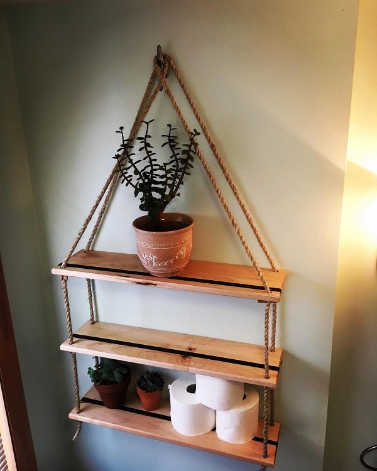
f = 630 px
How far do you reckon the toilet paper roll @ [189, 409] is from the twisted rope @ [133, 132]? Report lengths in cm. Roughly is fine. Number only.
63

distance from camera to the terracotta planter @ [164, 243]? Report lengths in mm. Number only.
1279

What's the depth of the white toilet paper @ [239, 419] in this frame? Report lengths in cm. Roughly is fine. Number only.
139

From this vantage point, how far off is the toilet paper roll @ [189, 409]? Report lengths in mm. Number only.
1413

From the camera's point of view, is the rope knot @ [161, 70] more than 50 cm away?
yes

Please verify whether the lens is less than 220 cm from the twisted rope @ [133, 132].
yes

